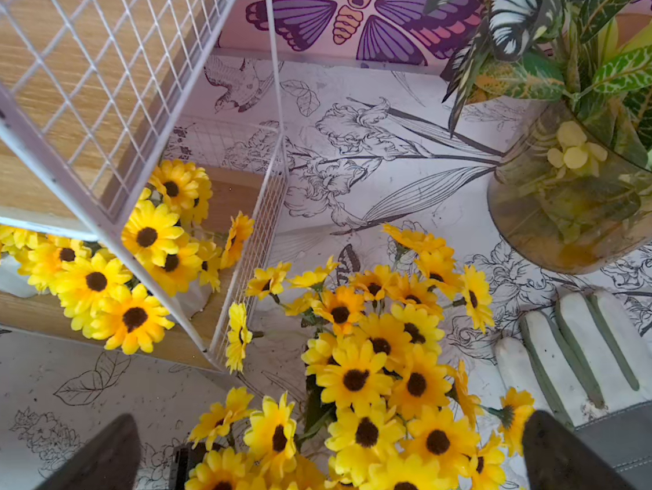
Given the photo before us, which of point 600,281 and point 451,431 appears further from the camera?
point 600,281

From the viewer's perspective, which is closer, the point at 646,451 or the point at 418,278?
the point at 418,278

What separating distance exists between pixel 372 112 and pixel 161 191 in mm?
307

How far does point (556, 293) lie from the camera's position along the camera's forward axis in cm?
38.5

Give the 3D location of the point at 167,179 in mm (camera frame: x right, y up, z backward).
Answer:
(-110, 43, -268)

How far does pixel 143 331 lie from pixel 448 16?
482 mm

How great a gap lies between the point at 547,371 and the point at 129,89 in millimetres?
372

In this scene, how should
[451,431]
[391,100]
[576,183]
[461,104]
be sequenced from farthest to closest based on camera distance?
1. [391,100]
2. [576,183]
3. [461,104]
4. [451,431]

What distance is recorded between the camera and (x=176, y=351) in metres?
0.356

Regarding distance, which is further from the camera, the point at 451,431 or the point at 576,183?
the point at 576,183

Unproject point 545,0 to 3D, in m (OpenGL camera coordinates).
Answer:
(0.129, 0.134, -0.217)

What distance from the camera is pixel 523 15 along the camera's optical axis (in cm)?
22.6

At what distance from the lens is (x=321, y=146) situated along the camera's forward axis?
45.8cm

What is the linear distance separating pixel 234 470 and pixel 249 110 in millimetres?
396

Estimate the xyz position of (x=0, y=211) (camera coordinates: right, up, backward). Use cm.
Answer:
(-11.2, 1.1, -13.5)

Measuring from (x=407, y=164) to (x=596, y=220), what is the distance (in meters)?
0.195

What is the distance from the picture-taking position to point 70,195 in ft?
0.358

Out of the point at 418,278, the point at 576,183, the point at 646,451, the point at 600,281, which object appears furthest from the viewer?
the point at 600,281

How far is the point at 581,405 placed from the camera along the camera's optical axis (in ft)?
1.109

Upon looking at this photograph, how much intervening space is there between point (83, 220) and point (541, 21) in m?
0.248

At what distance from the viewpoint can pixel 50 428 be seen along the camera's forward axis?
33.8 cm

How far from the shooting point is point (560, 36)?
0.246 m

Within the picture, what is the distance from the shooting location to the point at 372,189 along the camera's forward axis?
17.08 inches
